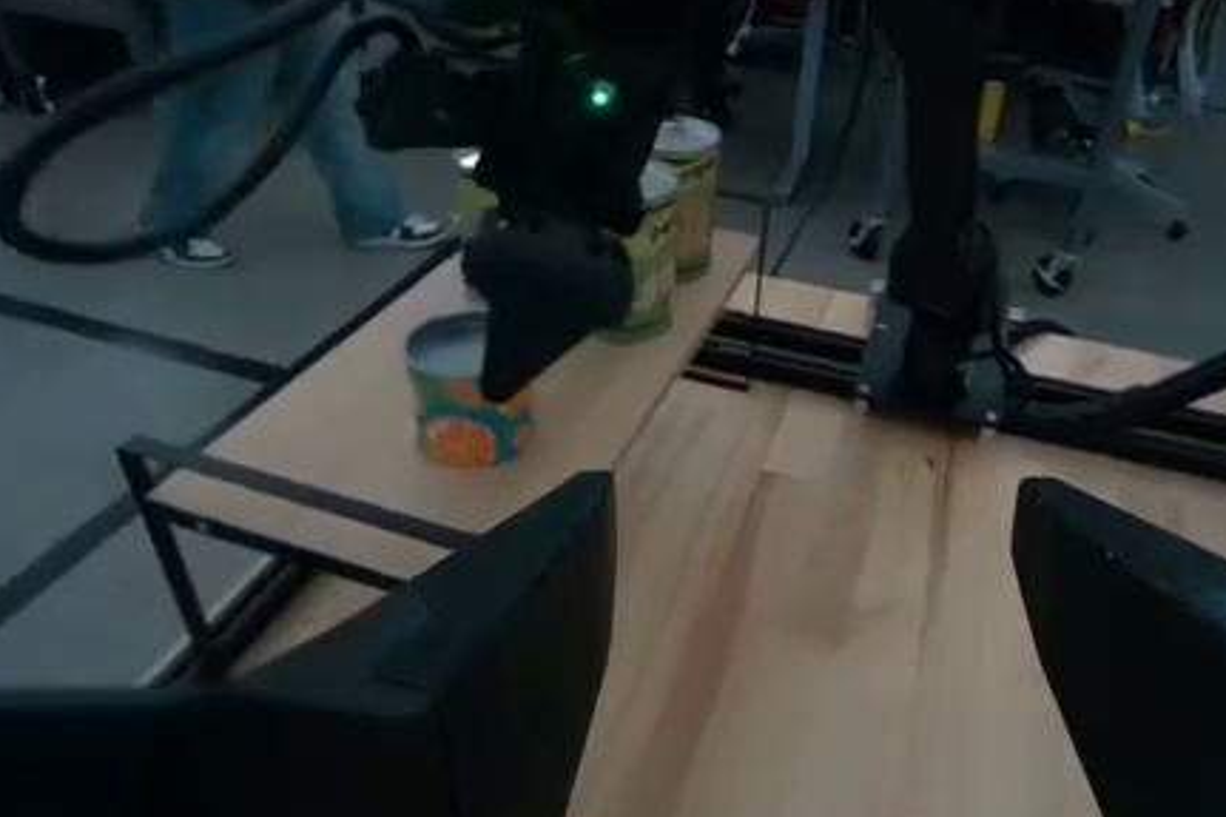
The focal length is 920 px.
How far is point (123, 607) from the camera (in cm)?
158.8
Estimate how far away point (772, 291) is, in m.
0.94
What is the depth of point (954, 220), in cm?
67.5
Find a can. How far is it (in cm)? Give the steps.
Position in the image: (476, 431)
Edges: (461, 314), (479, 464)
Size in pixels = √((479 − 461)² + (464 − 314)²) = 151 px
Real size ≈ 7.8 cm
Depth = focal length × real size ÷ size in pixels = 920 × 7.8 ÷ 151 = 47.5 cm
